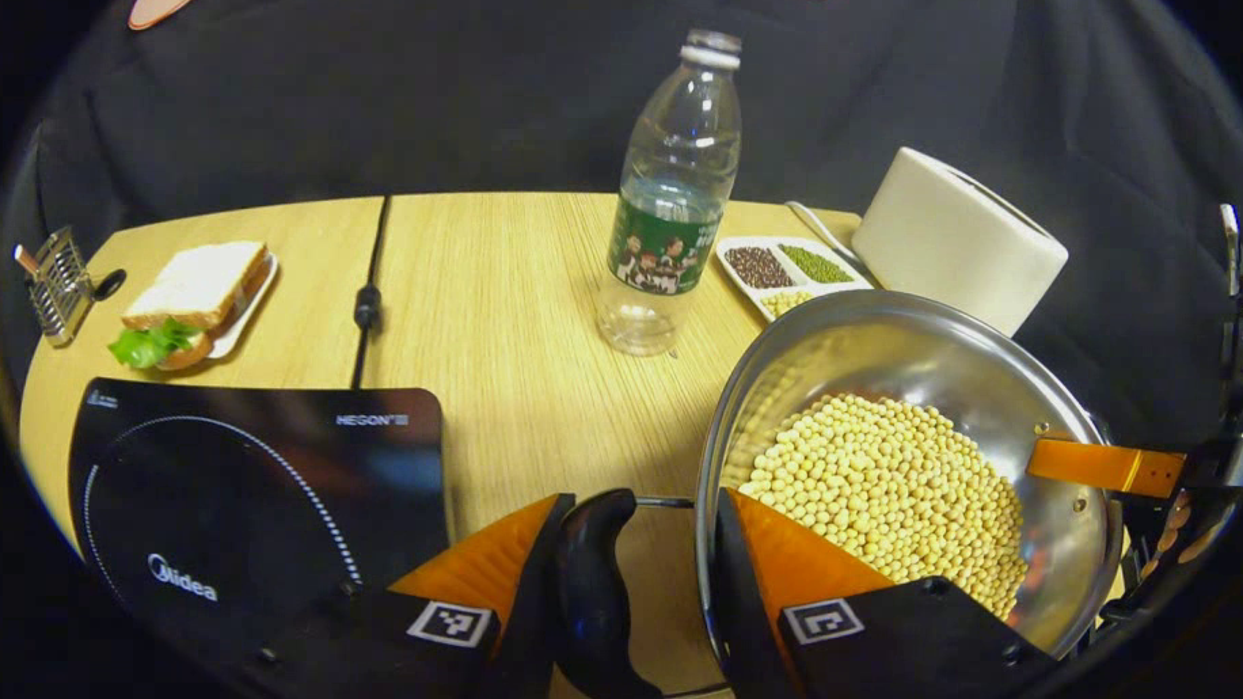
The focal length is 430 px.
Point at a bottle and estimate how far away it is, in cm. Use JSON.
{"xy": [683, 148], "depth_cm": 17.6}
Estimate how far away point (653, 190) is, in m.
0.190
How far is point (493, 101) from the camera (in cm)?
41.4
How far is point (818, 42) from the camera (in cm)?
43.9
